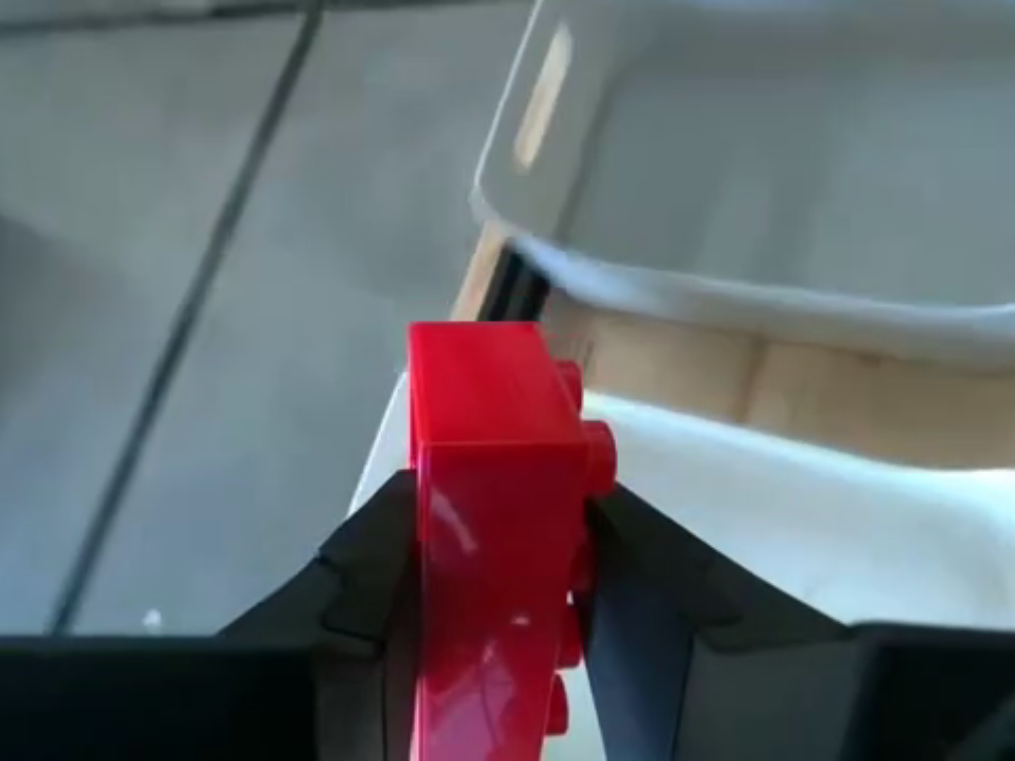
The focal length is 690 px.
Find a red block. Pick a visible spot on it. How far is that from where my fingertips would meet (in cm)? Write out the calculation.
Where the fingertips would meet: at (500, 506), depth ≈ 11.0 cm
Red block: at (493, 508), depth ≈ 8.2 cm
Ahead = object depth - fingertip depth = 8.2 - 11.0 = -2.8 cm
Right of the fingertips ≈ -0.3 cm
Down from the fingertips ≈ -0.5 cm
Total distance = √(ahead² + right² + down²) = √((-2.8)² + (-0.3)² + (-0.5)²) = 2.9 cm
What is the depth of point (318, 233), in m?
1.41
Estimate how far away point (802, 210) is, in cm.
26.5
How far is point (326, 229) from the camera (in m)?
1.41
